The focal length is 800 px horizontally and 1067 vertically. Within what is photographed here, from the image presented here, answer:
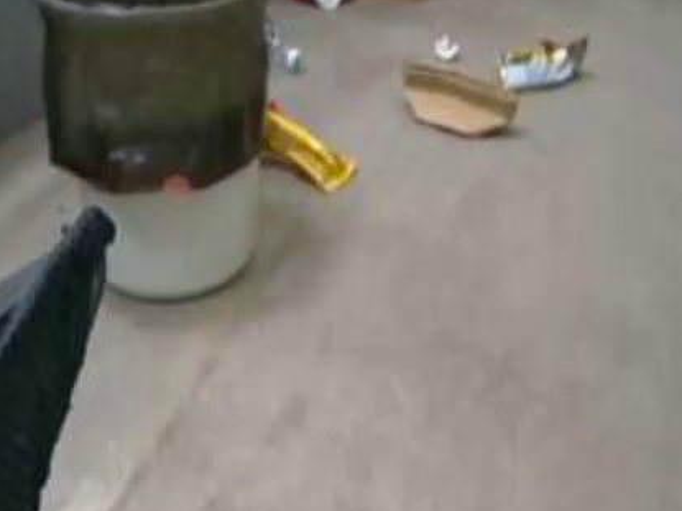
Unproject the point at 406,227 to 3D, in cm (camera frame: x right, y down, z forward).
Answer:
(8.9, -2.8, 104.7)

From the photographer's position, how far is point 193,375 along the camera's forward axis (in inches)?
32.39

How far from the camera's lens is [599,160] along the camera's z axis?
1.187 m

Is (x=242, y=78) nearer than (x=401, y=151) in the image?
Yes

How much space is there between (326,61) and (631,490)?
0.979 m

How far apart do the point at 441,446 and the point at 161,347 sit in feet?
1.023

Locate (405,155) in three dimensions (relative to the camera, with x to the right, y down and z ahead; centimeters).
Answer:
(10.0, -11.4, 121.4)

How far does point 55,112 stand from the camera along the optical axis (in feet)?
2.853

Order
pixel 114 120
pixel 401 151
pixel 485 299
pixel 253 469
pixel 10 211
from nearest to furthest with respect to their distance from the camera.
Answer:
pixel 253 469, pixel 114 120, pixel 485 299, pixel 10 211, pixel 401 151

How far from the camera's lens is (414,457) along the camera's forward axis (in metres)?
0.724

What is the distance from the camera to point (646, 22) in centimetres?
170.8

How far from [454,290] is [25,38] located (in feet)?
2.539

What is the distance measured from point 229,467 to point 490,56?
1.008 metres

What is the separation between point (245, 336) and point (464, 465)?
0.901 feet

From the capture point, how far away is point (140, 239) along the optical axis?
884 mm

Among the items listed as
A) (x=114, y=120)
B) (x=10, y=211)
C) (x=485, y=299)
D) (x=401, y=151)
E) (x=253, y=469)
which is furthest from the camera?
(x=401, y=151)

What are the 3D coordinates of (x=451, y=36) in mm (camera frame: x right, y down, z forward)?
(229, -336, 1634)

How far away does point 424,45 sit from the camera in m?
1.600

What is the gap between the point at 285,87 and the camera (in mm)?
1418

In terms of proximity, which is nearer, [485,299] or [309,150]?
[485,299]

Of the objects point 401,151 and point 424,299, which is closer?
point 424,299

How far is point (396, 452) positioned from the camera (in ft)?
2.402

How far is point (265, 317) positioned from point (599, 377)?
362mm
